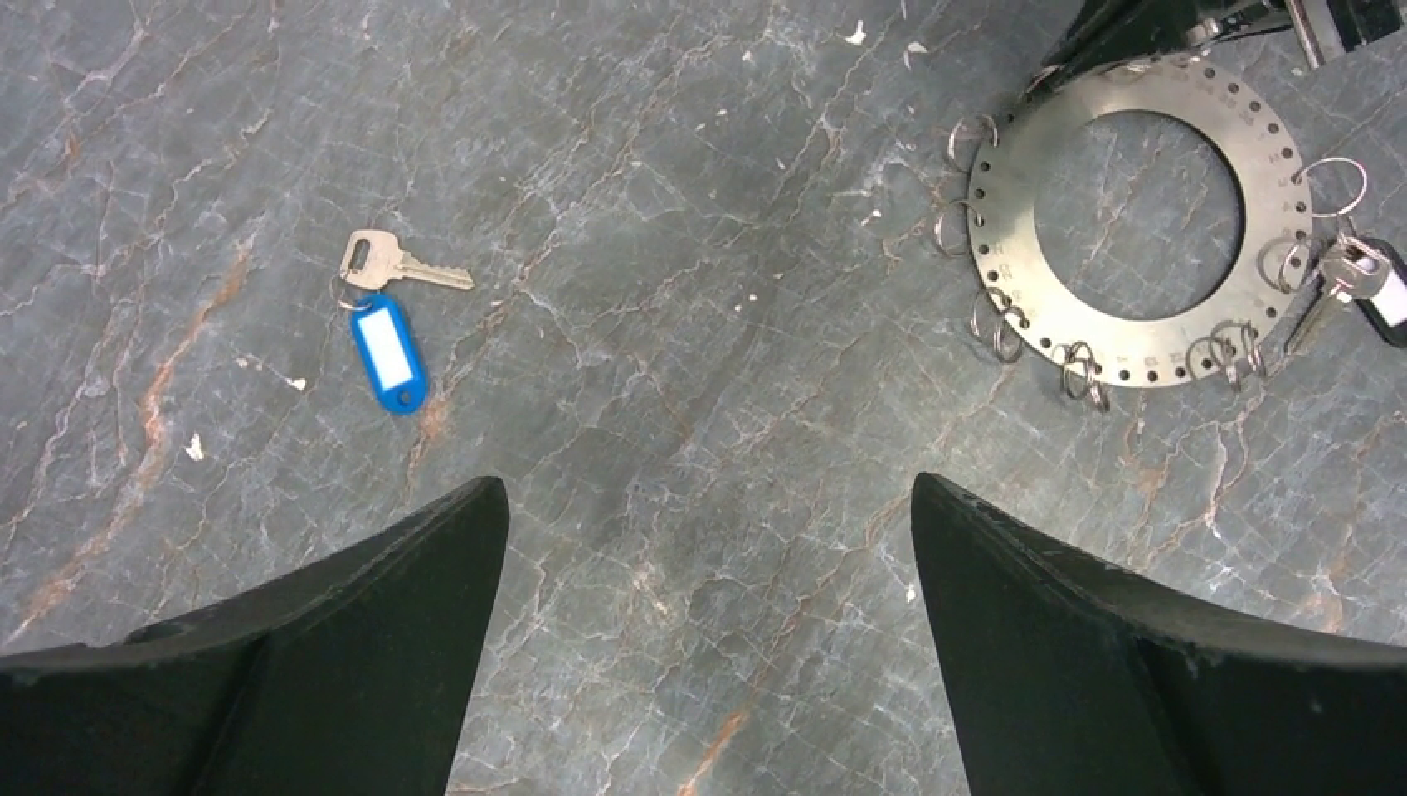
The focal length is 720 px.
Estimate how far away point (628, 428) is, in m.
0.284
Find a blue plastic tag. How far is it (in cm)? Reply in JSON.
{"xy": [379, 322], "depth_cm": 27.8}
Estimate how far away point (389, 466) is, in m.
0.283
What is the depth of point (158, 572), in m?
0.280
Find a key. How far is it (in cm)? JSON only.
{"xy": [379, 264], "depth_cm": 28.5}
